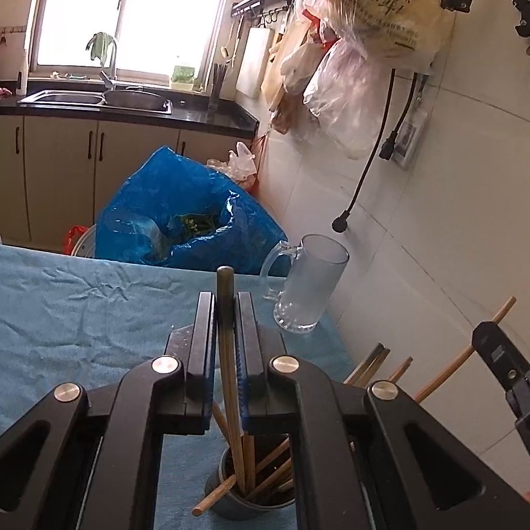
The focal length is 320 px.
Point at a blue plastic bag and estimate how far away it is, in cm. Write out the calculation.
Pixel: (177, 212)
Edges: (111, 200), (273, 219)
Size in the image = √((273 - 111)² + (219 - 200)²) = 163 px
Physical size ≈ 41.1 cm
Distance from the camera = focal length · physical size / size in the image = 320 · 41.1 / 163 = 80.7 cm
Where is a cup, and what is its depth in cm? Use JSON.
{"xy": [319, 260], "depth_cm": 44.3}
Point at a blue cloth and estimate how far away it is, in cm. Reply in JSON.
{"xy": [10, 322], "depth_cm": 36.8}
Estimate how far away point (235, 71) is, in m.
1.675
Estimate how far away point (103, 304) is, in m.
0.458
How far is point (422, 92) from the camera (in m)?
0.482
